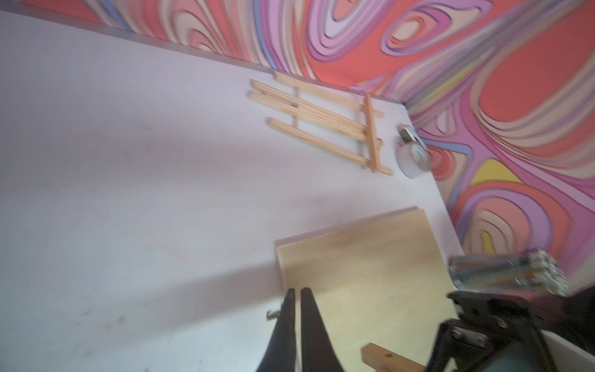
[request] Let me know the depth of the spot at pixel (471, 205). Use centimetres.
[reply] 65.2
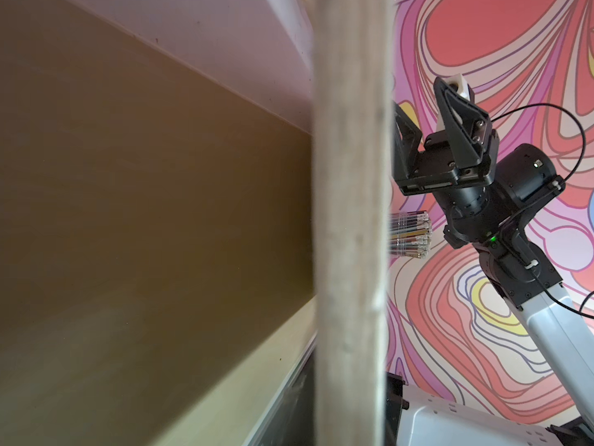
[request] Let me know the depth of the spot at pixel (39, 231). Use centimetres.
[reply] 12.5
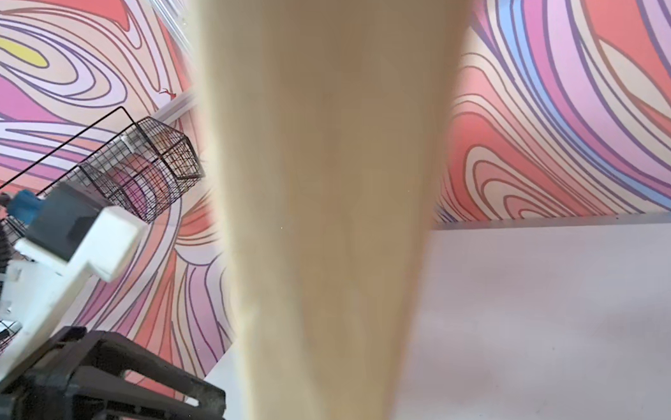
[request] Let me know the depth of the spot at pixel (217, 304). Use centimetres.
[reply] 85.1
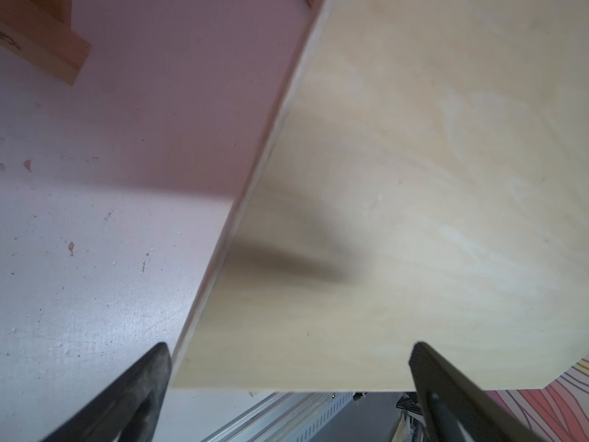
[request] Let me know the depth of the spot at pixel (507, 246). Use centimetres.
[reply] 13.7
